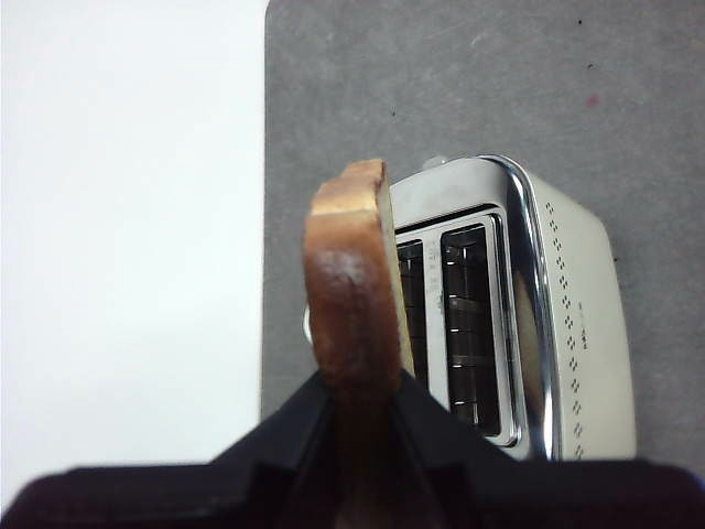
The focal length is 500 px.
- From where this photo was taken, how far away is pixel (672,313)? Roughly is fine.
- 42 cm
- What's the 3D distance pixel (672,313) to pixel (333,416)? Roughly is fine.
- 41 cm
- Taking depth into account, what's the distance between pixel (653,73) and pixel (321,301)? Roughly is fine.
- 48 cm
